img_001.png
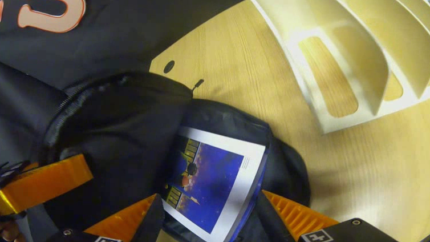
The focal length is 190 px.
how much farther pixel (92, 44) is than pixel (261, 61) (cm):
20
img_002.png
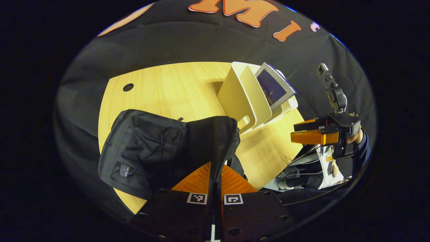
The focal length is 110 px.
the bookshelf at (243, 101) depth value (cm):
31
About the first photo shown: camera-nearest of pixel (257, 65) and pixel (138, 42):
pixel (257, 65)
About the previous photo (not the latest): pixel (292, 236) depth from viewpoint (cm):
7
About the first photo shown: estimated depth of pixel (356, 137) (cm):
18
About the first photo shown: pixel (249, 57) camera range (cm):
36
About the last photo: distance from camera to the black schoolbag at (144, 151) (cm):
25
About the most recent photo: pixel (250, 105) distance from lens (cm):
29
